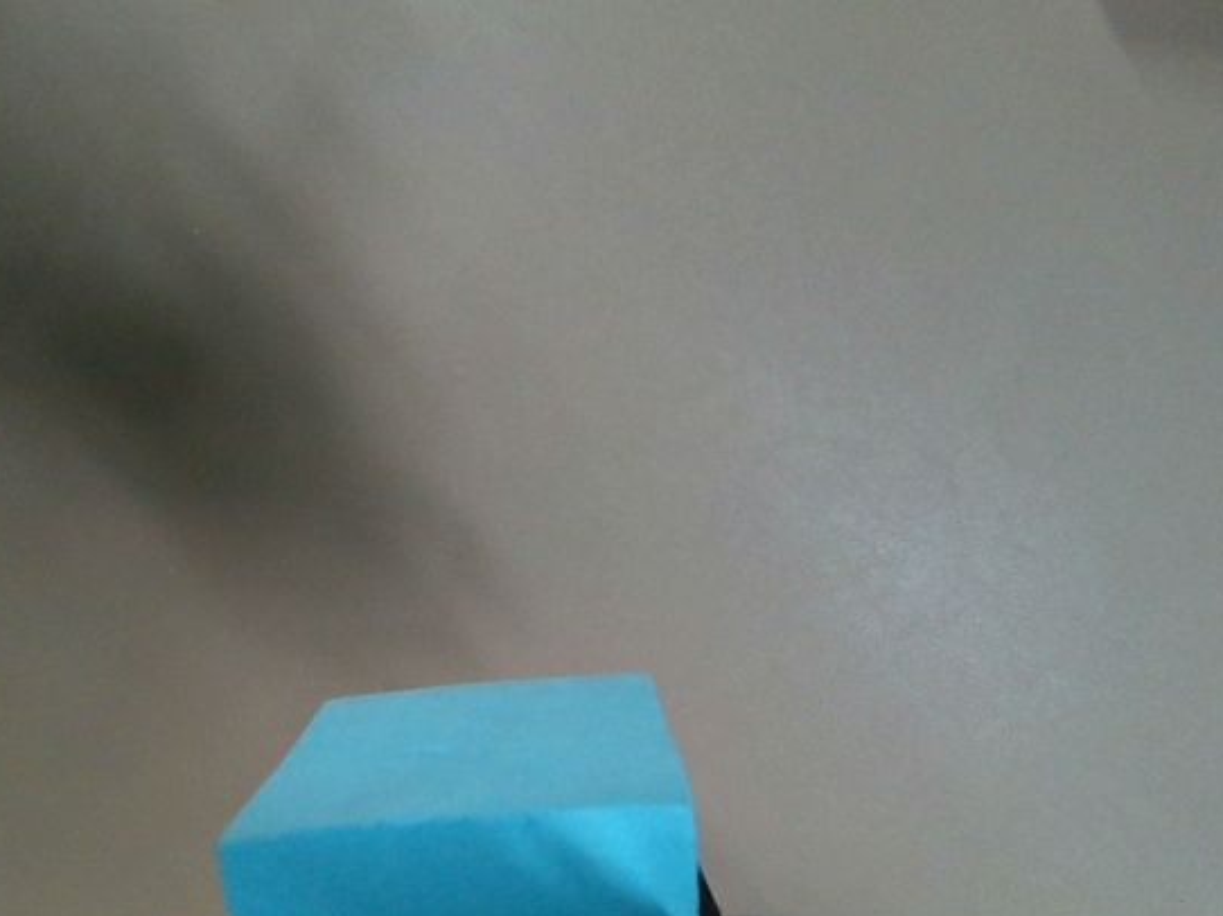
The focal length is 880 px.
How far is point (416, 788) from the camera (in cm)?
12.1
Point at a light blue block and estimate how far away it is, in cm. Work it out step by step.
Position in the image: (461, 874)
Edge pixels: (227, 905), (696, 873)
Apparent span = √((696 − 227)² + (905 − 873)²) = 470 px
Physical span ≈ 6.0 cm
Depth = focal length × physical span ÷ apparent span = 880 × 6.0 ÷ 470 = 11.2 cm
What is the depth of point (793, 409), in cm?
32.9
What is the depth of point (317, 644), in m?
0.35
